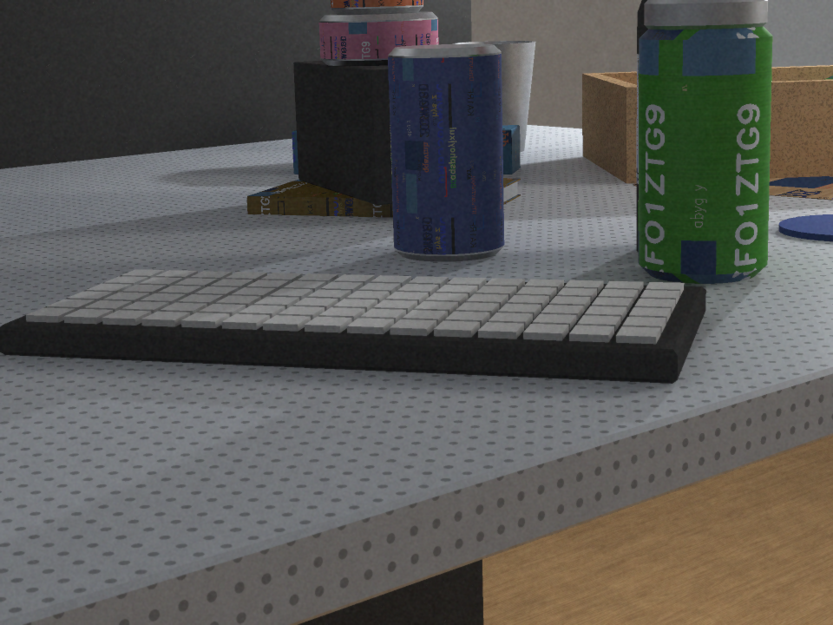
is the camera less than 900 mm away from the keyboard located at (375,324)
Yep.

Estimate how far from the lens the jar located at (704,140) is.
Roughly 760 mm.

How far is it from the keyboard located at (375,324) over to the can located at (373,36)?
Roughly 441 mm.

How much more depth does the point at (542,27) have than the can located at (373,36)?
Roughly 4308 mm.

Farther one, the point at (632,518) or the point at (613,319)?
The point at (632,518).

Please tell me the depth of the point at (427,41) as seen from the camera.
Roughly 1046 mm.

How far back from the lens is the point at (337,358)?
Roughly 624 mm.

between the point at (93,533) and the point at (685,189) which is further from camera
The point at (685,189).

